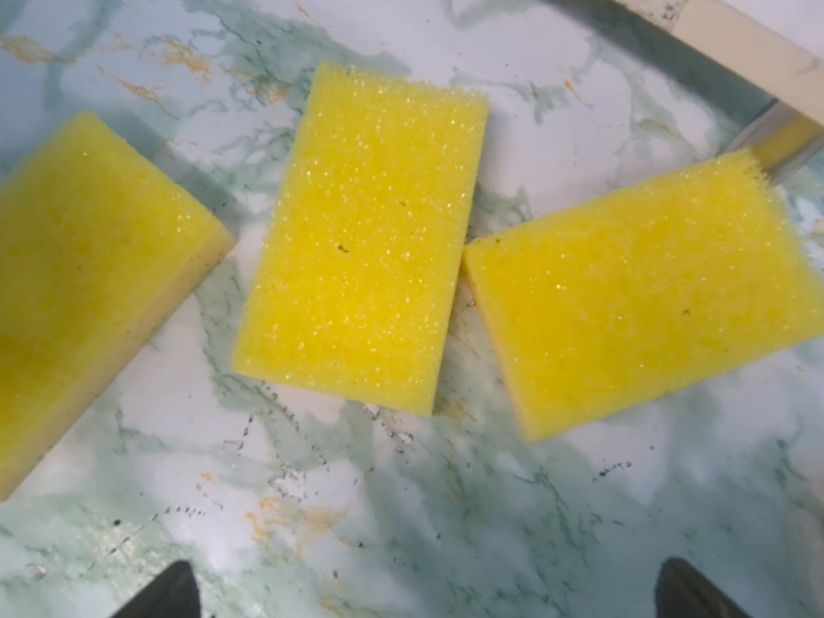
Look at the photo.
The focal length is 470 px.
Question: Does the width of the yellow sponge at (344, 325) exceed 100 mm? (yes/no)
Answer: no

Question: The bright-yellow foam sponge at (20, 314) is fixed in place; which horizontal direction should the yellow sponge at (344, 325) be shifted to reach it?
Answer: left

